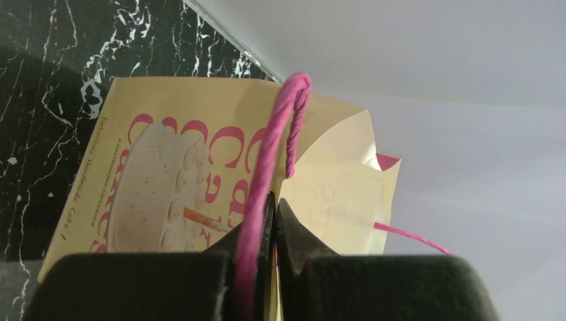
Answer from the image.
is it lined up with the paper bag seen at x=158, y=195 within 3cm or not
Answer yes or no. no
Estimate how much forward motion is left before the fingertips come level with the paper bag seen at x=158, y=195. Roughly 0.7in.
